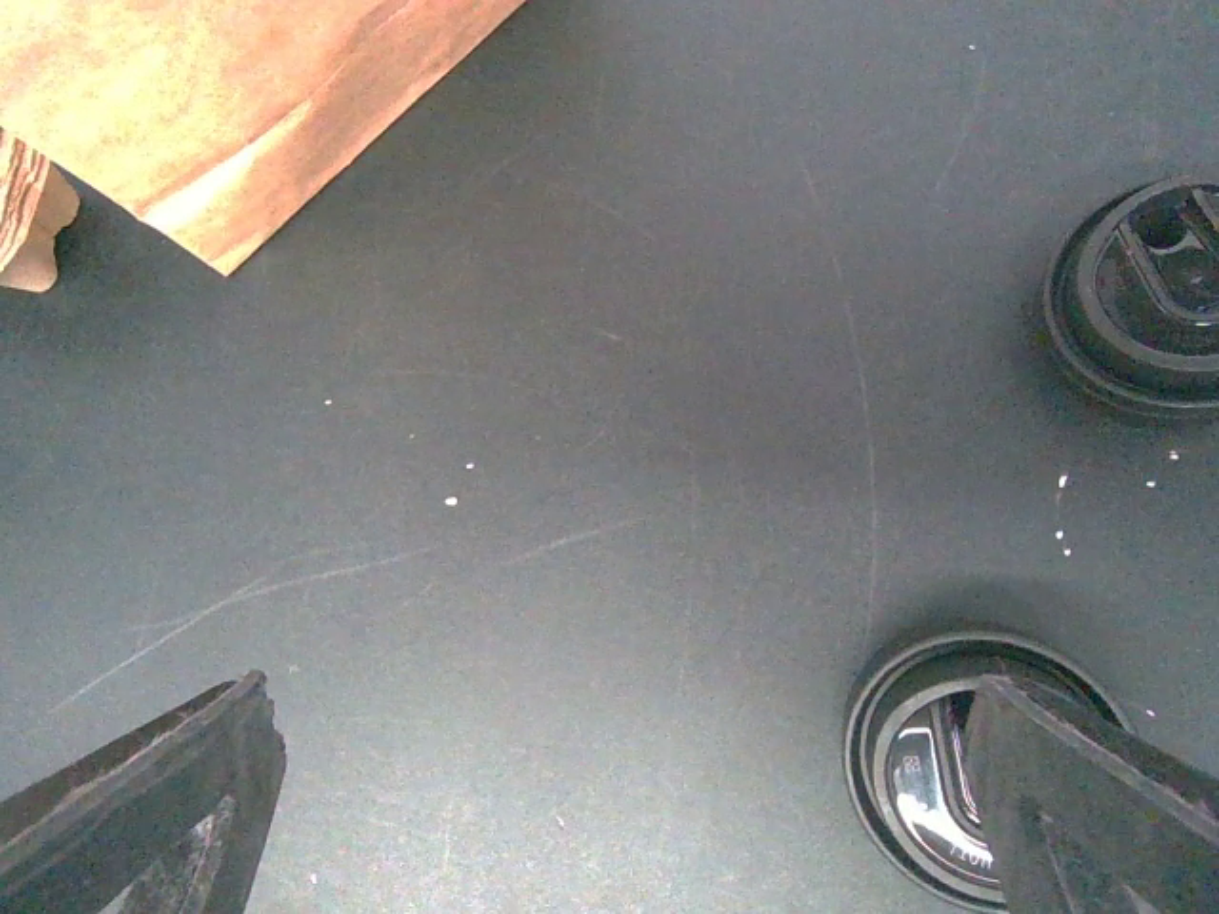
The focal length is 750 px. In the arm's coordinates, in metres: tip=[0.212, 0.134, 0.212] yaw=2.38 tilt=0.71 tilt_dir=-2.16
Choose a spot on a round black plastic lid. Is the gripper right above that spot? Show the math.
Round black plastic lid: at (915, 724)
Spot straight below the gripper: (700, 669)
Error right in the image ≈ 0.069 m
Error up in the image ≈ -0.016 m
Image right, in the arm's axes = (cos(yaw), sin(yaw)) = (cos(2.38), sin(2.38)) = (-0.724, 0.690)
Image up, in the arm's axes = (-sin(yaw), cos(yaw)) = (-0.690, -0.724)
Move = error right × image right + error up × image up = 0.069 × (-0.724, 0.690) + (-0.016) × (-0.690, -0.724) = (-0.039, 0.059) m
New position = tip + move = (0.212, 0.134) + (-0.039, 0.059) = (0.173, 0.193) m
Distance to move = √((-0.039)² + 0.059²) = 0.071 m
Lined up (within 0.02 m)? 0.071 ≥ 0.02, so no
